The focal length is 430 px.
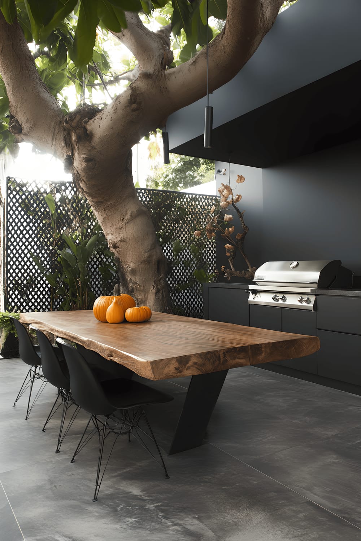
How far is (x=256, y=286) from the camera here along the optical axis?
453 centimetres

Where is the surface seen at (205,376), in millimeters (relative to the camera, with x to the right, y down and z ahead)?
(139, 580, 2330)

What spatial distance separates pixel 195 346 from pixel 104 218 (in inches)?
121

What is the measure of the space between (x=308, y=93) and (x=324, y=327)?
1.94 meters

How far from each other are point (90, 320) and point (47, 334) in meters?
2.57

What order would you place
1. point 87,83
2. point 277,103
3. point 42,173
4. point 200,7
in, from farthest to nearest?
point 42,173 → point 87,83 → point 277,103 → point 200,7

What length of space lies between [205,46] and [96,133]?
4.24 feet

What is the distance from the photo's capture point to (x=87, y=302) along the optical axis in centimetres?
549

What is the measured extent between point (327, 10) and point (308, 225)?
100 inches

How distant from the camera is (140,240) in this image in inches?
189

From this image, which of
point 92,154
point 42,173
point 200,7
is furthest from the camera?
point 42,173

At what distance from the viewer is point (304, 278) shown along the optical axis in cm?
400

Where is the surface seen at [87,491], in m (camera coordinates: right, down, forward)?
(-0.43, 1.03, 1.98)

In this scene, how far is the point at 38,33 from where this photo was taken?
1.15m

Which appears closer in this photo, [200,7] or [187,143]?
[200,7]

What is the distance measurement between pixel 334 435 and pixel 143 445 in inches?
46.7

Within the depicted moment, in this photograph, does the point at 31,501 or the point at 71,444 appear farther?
the point at 71,444

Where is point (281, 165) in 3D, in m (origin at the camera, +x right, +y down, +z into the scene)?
(1.30, -1.36, 5.50)

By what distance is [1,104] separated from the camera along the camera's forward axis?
15.2 feet

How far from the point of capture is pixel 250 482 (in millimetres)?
2057

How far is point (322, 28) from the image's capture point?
300 cm

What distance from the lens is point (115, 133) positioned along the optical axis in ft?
13.3

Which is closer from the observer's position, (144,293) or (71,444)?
(71,444)
